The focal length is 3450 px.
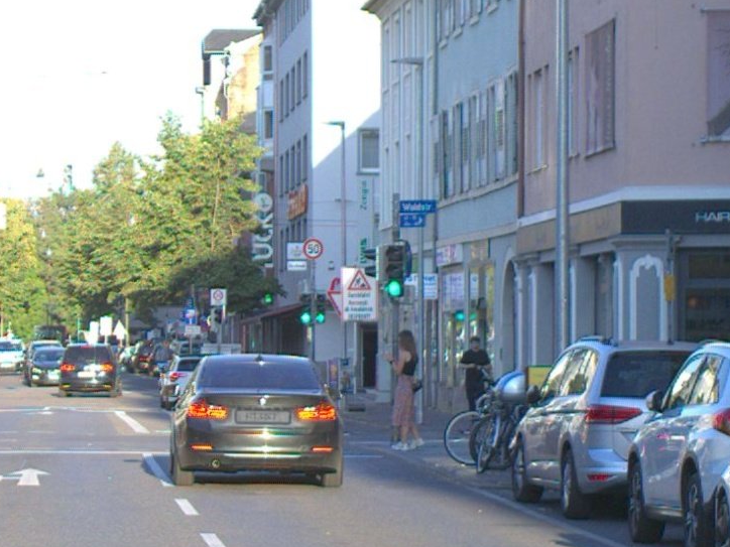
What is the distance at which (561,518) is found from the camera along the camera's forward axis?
31010mm

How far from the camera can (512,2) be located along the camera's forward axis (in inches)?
2973

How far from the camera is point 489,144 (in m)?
80.1

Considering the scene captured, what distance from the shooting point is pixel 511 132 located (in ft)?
246

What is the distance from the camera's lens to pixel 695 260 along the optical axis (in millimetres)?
56086

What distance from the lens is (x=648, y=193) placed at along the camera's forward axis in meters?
56.7
